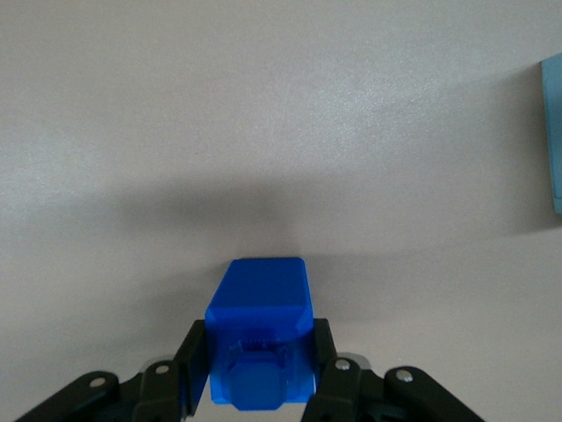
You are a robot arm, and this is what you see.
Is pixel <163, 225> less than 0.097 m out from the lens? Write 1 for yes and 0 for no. 0
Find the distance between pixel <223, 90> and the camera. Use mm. About 196 mm.
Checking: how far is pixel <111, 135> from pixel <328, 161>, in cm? About 13.0 cm.
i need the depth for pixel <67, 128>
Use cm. About 20.0 cm.
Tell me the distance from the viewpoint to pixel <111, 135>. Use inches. About 7.9 in.
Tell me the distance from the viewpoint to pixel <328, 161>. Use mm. About 202 mm.
